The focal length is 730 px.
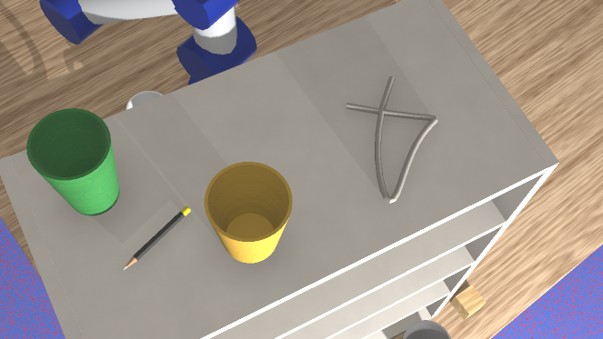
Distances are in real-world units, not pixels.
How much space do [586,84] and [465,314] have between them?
0.603 metres

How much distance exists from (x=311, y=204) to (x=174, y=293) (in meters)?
0.160

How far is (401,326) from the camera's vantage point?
1293 millimetres

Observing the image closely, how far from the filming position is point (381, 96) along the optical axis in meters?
0.796

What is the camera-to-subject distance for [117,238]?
0.711 m

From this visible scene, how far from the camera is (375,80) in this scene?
0.805m

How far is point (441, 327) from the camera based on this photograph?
1.220 metres

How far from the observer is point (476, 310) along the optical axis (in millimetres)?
1301

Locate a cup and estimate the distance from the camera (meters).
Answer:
(75, 154), 0.706 meters

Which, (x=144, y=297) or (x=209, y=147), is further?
(x=209, y=147)

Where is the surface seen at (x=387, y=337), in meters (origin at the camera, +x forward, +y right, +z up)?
(1.283, 0.152, -0.296)

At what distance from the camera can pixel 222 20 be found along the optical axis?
123.4 centimetres

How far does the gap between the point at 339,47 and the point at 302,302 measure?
0.961 feet

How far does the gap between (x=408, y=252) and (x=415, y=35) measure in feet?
0.836

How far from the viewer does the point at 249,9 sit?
1605 mm

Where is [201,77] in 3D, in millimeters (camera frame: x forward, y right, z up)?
(1359, -183, 168)
